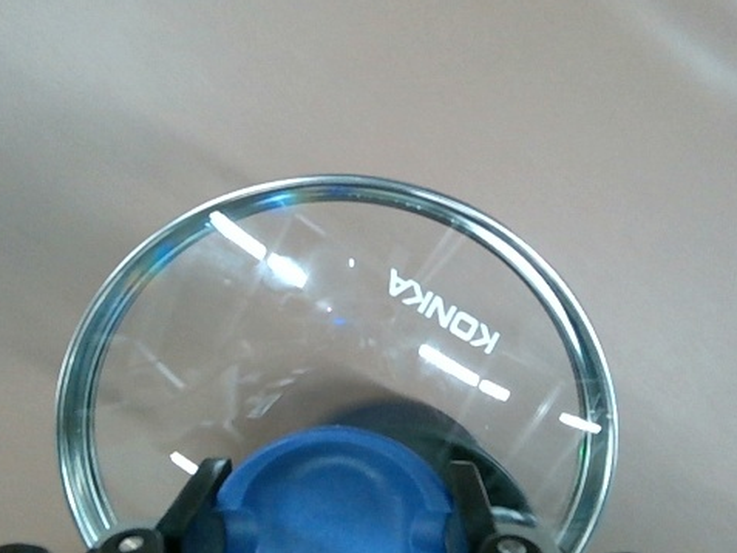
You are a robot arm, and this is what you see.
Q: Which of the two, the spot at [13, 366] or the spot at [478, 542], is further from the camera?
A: the spot at [13, 366]
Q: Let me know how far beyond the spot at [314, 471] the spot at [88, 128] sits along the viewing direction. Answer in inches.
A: around 10.0 in
